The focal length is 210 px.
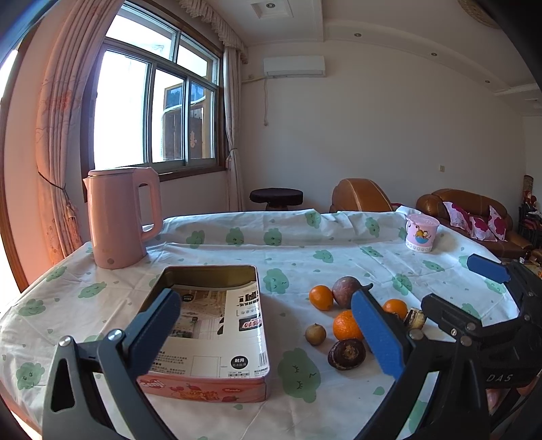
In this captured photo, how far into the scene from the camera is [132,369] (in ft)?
0.173

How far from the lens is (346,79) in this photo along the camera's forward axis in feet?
6.461

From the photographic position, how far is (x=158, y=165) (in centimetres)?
140.3

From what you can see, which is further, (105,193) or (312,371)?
(105,193)

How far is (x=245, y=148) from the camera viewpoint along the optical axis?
2.564 meters

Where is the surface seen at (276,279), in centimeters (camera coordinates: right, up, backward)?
(2.0, -8.4, -36.0)

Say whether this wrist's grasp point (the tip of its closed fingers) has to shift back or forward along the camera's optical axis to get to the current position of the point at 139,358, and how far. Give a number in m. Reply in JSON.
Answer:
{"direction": "back", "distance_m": 0.071}

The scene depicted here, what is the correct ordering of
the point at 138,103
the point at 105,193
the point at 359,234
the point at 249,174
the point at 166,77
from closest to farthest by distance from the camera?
the point at 105,193
the point at 359,234
the point at 138,103
the point at 166,77
the point at 249,174

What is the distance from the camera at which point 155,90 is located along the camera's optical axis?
1211 mm

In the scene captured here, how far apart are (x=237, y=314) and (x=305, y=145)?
2508 mm

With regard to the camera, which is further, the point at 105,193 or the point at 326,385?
the point at 105,193

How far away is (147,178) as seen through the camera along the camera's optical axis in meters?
0.390

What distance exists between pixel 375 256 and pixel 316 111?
241.4 cm

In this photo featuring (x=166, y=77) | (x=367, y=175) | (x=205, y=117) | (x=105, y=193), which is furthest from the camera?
(x=367, y=175)

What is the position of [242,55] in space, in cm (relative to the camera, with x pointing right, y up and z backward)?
(-30.5, 236.9, -202.0)

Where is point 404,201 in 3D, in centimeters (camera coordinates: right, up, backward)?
(186.3, 40.2, -229.4)

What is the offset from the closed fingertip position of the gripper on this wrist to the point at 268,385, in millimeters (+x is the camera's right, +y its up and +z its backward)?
(3, -99, -13)

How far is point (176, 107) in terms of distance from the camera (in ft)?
5.078

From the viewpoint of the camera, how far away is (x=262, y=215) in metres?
0.541

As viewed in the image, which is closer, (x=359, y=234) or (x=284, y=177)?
(x=359, y=234)

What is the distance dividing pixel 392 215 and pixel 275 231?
37.9 cm

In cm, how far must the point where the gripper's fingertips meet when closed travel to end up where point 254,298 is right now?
17.5

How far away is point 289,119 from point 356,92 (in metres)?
0.974

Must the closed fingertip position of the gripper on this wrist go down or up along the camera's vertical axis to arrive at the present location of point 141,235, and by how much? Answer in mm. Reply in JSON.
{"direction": "up", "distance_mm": 26}

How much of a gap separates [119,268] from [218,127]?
2243 millimetres

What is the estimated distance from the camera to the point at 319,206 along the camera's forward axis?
261.1 centimetres

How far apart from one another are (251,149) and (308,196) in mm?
960
